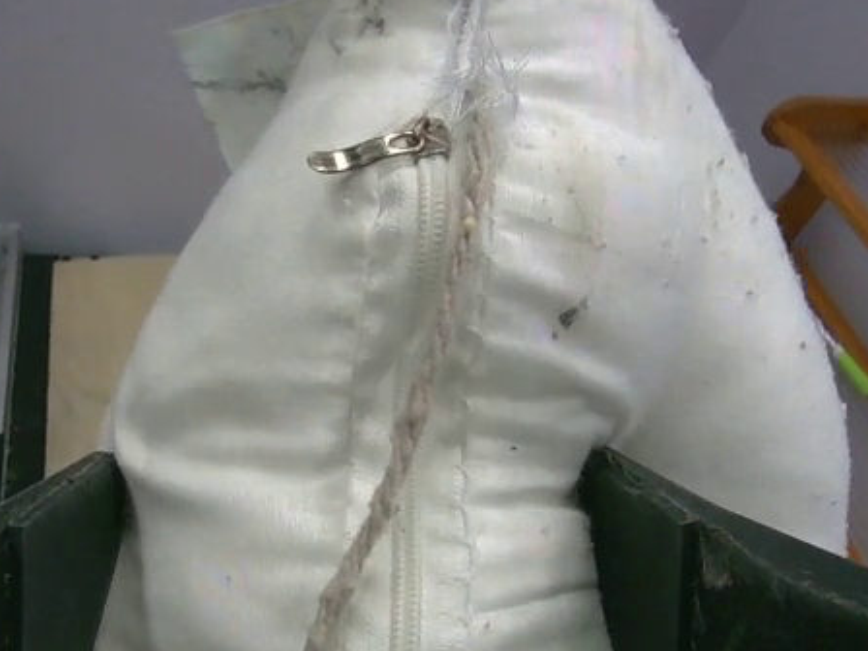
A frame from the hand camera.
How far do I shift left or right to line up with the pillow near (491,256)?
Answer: Probably 2.3 cm right.
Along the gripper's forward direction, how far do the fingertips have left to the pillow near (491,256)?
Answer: 1.0 cm from the fingertips.
